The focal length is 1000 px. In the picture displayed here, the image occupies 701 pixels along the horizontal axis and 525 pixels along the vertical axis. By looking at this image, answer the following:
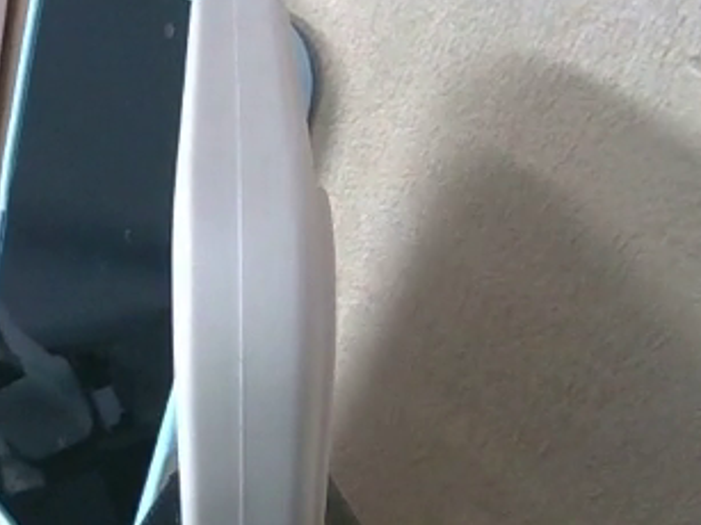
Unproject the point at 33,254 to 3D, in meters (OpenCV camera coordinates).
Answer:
(-0.073, -0.002, 0.225)

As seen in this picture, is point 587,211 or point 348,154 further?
point 348,154

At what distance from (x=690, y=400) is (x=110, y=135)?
12.1 centimetres

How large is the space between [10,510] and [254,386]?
0.645 ft

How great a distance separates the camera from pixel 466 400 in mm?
164

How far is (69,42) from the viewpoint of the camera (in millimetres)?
206

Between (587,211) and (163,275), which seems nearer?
(587,211)

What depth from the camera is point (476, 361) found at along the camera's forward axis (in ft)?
0.532

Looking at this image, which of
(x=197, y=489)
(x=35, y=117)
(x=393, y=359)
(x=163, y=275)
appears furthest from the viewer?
(x=35, y=117)

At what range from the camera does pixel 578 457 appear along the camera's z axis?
0.152 m

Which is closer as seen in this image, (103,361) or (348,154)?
(348,154)

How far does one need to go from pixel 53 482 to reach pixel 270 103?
166 millimetres

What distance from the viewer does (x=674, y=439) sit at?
14.1 cm

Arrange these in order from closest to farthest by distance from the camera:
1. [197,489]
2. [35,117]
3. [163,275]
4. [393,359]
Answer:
[197,489] → [393,359] → [163,275] → [35,117]

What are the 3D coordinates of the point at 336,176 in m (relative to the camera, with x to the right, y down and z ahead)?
(-0.003, -0.015, 0.177)

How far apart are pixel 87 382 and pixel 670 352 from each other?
128 millimetres

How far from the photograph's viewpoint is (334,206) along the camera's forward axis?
0.179 metres

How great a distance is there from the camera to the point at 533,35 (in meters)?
0.151

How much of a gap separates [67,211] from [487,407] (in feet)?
0.342

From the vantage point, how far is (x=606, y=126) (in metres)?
0.145

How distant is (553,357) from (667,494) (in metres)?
0.026

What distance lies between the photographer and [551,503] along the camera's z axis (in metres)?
0.155

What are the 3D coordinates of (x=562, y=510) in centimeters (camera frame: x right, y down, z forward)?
(3.3, 3.9, 15.4)
